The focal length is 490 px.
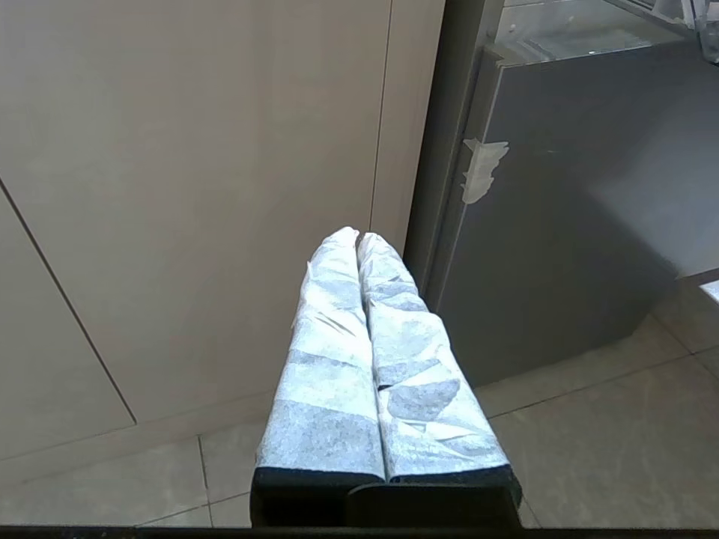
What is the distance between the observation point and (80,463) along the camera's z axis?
3.058 feet

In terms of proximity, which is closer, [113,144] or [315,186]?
[113,144]

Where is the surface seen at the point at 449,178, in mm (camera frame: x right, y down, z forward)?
(124, -128, 708)

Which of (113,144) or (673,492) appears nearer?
(113,144)

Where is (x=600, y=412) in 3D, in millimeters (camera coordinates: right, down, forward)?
(540, 326, 1162)

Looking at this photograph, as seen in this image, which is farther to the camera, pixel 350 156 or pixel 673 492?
pixel 673 492

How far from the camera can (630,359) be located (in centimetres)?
127.2

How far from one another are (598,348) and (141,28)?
1238mm

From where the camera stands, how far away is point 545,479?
1046mm

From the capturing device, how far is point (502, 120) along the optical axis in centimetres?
59.9

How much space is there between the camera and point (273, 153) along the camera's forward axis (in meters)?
0.602

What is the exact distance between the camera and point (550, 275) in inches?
35.79

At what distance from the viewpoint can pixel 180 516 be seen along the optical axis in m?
0.904

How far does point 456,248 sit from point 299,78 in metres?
0.343

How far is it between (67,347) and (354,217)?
1.528 feet

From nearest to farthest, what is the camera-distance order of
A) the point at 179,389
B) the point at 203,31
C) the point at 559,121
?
the point at 203,31 → the point at 559,121 → the point at 179,389

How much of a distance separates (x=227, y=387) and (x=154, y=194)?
0.473m

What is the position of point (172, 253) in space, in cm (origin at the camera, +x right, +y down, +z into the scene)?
(-25.3, -2.2, 64.2)

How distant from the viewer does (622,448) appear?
110.6 centimetres

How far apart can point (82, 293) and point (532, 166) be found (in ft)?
2.052

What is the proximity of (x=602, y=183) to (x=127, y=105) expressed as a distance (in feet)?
2.154

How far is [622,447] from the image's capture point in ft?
3.629

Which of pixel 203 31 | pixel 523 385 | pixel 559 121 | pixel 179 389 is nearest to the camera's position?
pixel 203 31
